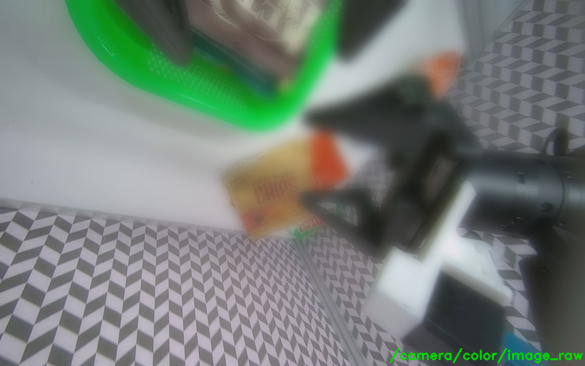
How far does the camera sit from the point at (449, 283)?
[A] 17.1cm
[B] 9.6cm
B
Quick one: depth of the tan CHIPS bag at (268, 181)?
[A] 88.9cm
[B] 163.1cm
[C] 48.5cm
C
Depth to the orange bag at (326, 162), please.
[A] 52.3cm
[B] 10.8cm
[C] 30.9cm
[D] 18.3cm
A
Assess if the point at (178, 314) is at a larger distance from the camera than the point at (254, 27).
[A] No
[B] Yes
B
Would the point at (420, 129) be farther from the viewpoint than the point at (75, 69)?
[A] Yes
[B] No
B
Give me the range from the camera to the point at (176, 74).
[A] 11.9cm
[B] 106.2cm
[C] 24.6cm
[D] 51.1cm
C
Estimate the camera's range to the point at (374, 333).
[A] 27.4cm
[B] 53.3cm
B
